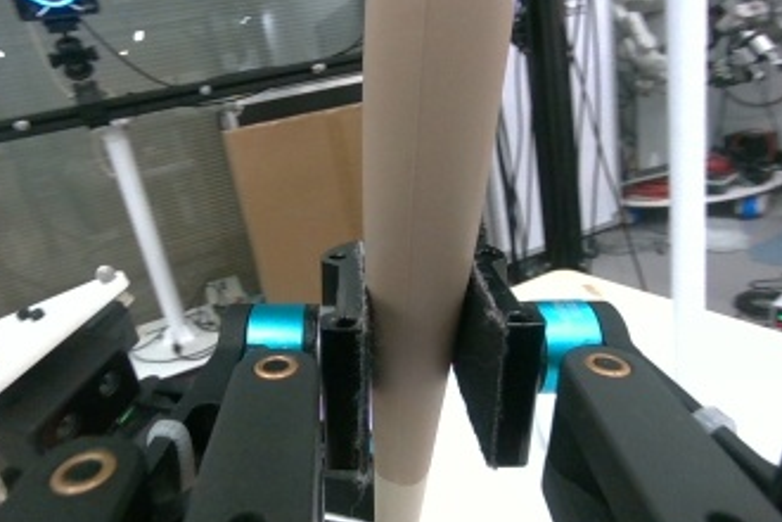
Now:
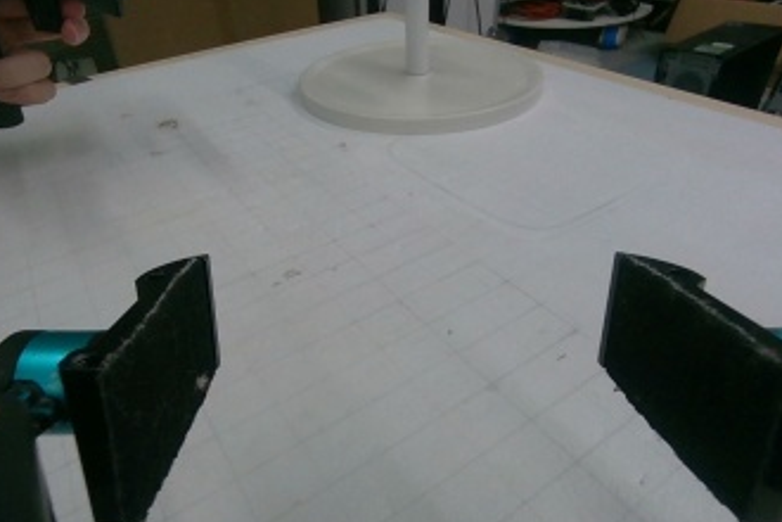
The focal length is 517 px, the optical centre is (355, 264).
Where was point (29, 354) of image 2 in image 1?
on the gripper
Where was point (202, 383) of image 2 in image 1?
on the gripper
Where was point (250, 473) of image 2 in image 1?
out of view
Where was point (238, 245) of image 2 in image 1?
out of view
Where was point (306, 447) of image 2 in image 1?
out of view
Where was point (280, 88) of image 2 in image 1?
hidden
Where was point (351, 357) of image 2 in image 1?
out of view
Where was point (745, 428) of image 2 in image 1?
on the gripper
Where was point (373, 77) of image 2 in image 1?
hidden
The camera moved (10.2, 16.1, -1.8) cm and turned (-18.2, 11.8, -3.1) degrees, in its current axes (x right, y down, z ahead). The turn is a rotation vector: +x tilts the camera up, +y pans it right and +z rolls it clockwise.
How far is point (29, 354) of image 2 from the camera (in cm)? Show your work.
Same point in image 1: it moves with the camera, so can't triangulate
Depth by eye ≈ 7.4 cm
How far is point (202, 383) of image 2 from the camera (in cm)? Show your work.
Same point in image 1: it moves with the camera, so can't triangulate
Depth by eye ≈ 9.7 cm
